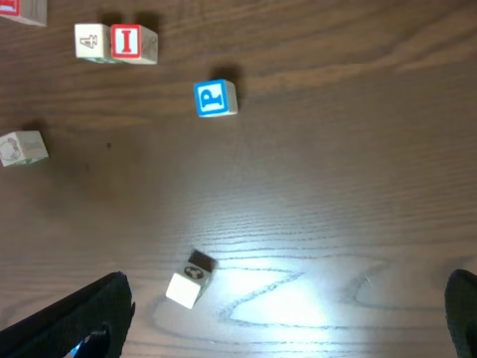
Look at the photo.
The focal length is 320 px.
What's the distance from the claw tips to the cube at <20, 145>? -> 36.9 centimeters.
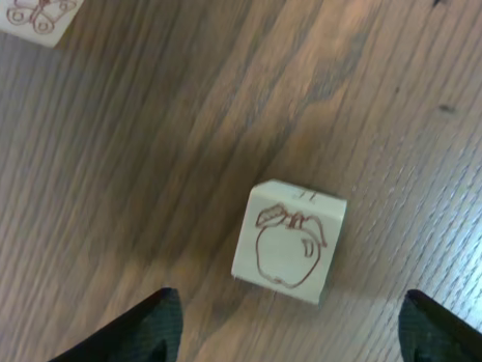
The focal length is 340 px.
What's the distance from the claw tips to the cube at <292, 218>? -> 2.6 centimeters.
